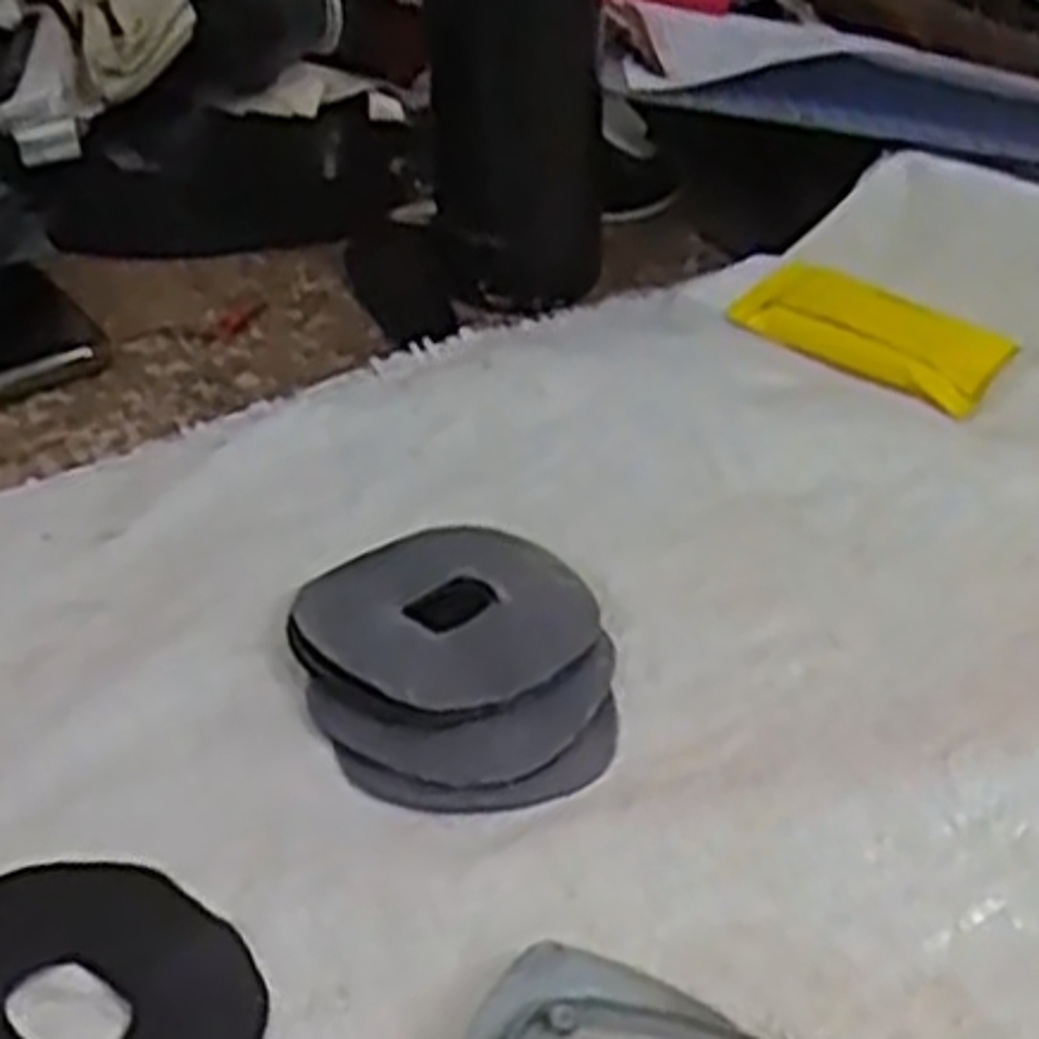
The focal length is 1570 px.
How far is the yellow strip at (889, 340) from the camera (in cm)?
58.2
